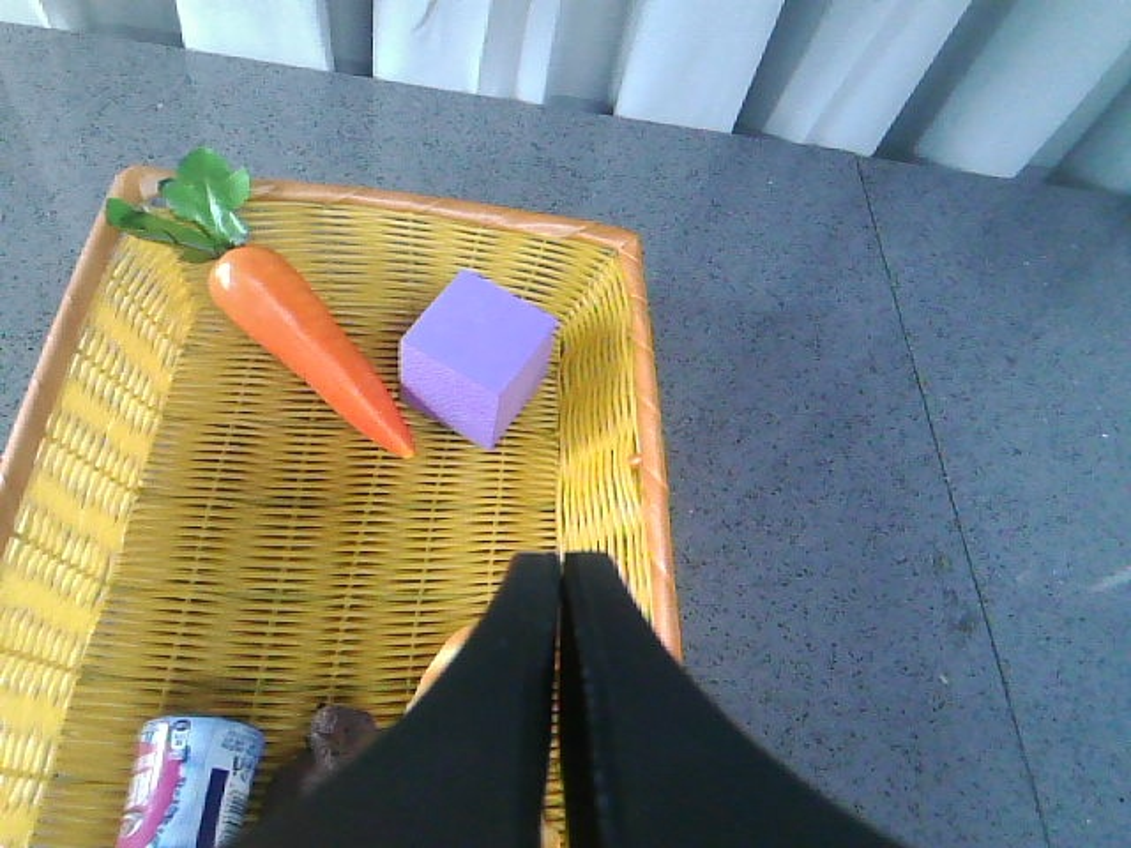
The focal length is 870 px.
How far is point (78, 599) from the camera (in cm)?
38.3
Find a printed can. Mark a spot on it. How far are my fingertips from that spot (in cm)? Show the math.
Where the fingertips would meet: at (582, 642), depth ≈ 11.7 cm
Printed can: at (195, 767), depth ≈ 33.2 cm
Forward = object depth - fingertip depth = 33.2 - 11.7 = 21.5 cm
Right of the fingertips ≈ -14.1 cm
Down from the fingertips ≈ 10.6 cm
Total distance = sqrt(forward^2 + right^2 + down^2) = sqrt(21.5^2 + (-14.1)^2 + 10.6^2) = 27.8 cm
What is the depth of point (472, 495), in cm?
46.5
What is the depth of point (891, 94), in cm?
65.3
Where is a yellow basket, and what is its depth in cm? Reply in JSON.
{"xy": [221, 555], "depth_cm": 42.0}
